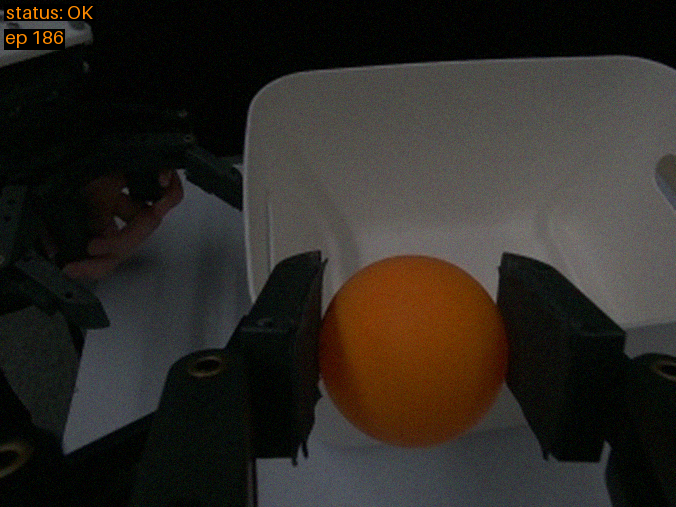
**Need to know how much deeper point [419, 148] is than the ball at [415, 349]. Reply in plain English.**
The extra depth of point [419, 148] over the ball at [415, 349] is 9.3 inches.

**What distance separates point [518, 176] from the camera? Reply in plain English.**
Point [518, 176] lies at roughly 13.8 inches from the camera.

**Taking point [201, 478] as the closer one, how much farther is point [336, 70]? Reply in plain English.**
The camera's distance to point [336, 70] is greater than its distance to point [201, 478] by 8.5 inches.

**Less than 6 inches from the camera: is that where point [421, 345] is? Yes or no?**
yes

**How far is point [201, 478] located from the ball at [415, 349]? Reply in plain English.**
As the crow flies, point [201, 478] to the ball at [415, 349] is 1.7 inches.

